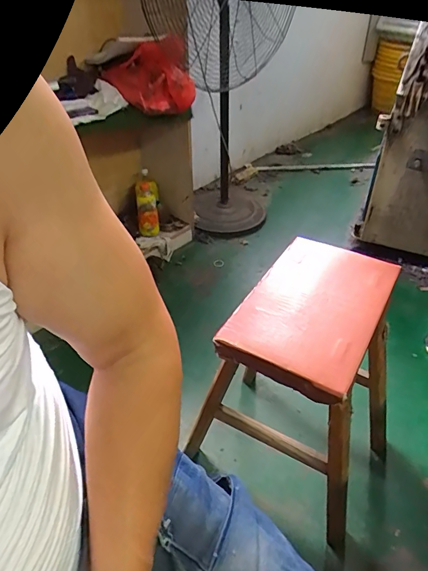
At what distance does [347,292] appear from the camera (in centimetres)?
75.4

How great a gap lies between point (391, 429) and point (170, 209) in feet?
4.160

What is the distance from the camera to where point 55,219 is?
9.85 inches

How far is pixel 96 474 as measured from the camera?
347 millimetres

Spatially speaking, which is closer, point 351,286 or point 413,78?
point 351,286

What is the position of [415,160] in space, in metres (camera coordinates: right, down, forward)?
(0.777, -0.481, 1.574)

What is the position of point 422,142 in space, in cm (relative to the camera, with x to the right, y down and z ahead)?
(74.2, -51.0, 145.0)

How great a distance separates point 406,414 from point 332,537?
0.419 metres

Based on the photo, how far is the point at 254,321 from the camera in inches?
27.80

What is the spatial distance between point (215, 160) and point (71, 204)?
75.05 inches

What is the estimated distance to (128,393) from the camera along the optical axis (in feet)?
1.157

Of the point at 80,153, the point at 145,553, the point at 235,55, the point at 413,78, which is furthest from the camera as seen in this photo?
the point at 235,55

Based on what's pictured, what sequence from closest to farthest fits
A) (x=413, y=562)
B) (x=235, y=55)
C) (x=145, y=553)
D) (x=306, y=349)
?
(x=145, y=553)
(x=306, y=349)
(x=413, y=562)
(x=235, y=55)

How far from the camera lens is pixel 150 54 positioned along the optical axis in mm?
1315

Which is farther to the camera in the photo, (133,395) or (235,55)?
(235,55)

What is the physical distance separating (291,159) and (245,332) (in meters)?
2.294

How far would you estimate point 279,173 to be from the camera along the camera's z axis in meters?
2.634

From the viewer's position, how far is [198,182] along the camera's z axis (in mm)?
2259

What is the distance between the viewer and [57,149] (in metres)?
0.251

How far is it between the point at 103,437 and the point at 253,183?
2240 mm

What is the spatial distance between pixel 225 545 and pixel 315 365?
29.9 centimetres

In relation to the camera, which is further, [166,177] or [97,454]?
[166,177]

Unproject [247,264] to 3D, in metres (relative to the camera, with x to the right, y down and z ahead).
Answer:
(0.141, -0.089, 1.716)
